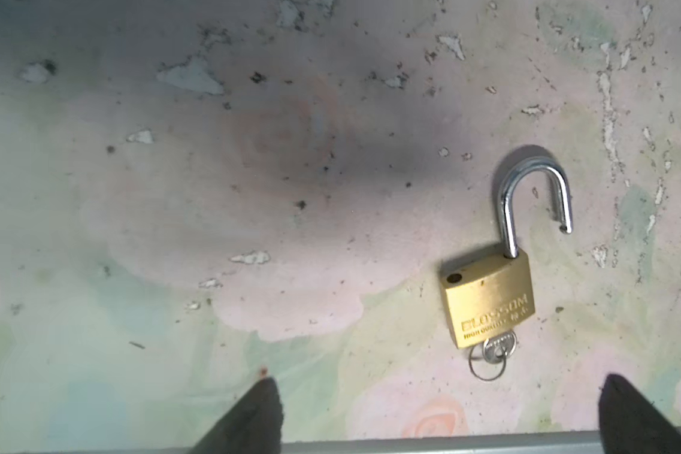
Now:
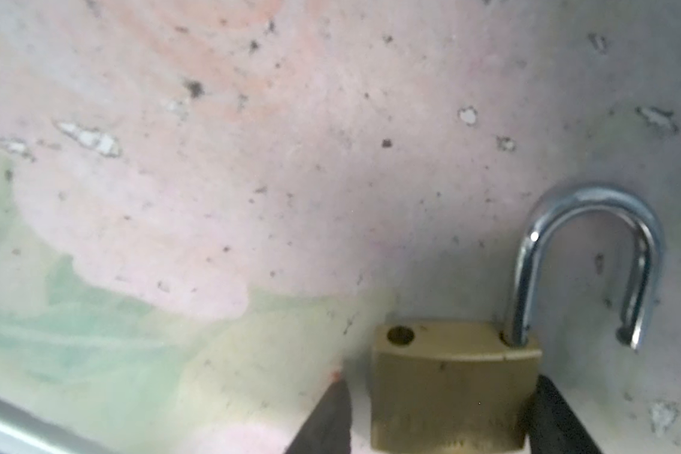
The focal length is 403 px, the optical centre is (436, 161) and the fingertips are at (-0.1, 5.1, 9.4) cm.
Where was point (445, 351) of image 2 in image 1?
[479, 275]
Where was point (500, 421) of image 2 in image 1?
[518, 301]
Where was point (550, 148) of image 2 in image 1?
[489, 148]
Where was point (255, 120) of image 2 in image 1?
[337, 205]
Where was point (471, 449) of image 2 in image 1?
[508, 324]
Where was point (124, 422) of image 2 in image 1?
[312, 417]
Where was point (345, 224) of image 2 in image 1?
[401, 236]
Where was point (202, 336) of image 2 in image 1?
[343, 339]
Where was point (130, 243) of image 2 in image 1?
[288, 305]
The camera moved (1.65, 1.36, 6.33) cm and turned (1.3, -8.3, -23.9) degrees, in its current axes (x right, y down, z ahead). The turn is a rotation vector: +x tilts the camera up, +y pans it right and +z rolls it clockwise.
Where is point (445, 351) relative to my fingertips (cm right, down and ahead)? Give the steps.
Match in image 1: (479, 275)
Lens distortion: small
Corrected for the turn = (479, 275) rotated by (-1.3, 8.3, 23.9) degrees = (484, 307)
Shift in y = 307 - 351 = -44 px
Pixels from centre = 307 - 161 = 146 px
Depth = (focal length × move down - pixels from centre × move ahead) / shift = (403 × 1.36 - 146 × 6.33) / (-44) = (548.08 - 924.18) / (-44) = -376.1 / (-44) = 8.5 cm
Right of the camera ≈ 0.2 cm
Down from the camera ≈ 3.7 cm
From the fingertips = (right, down, depth) - fingertips = (0.2, 3.7, 8.5) - (-0.1, 5.1, 9.4) = (0.3, -1.4, -0.9) cm
Between the fingers? maybe
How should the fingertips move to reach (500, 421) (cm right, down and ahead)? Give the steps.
Match in image 1: (518, 301)
Lens distortion: small
Corrected for the turn = (518, 301) rotated by (-1.3, 8.3, 23.9) degrees = (511, 350)
Shift in y = 350 - 421 = -71 px
Pixels from centre = 350 - 161 = 189 px
Depth = (focal length × move down - pixels from centre × move ahead) / shift = (403 × 1.36 - 189 × 6.33) / (-71) = (548.08 - 1196.37) / (-71) = -648.29 / (-71) = 9.1 cm
Right of the camera ≈ 1.5 cm
Down from the camera ≈ 5.5 cm
From the fingertips = (right, down, depth) - fingertips = (1.5, 5.5, 9.1) - (-0.1, 5.1, 9.4) = (1.6, 0.4, -0.3) cm
Between the fingers? yes
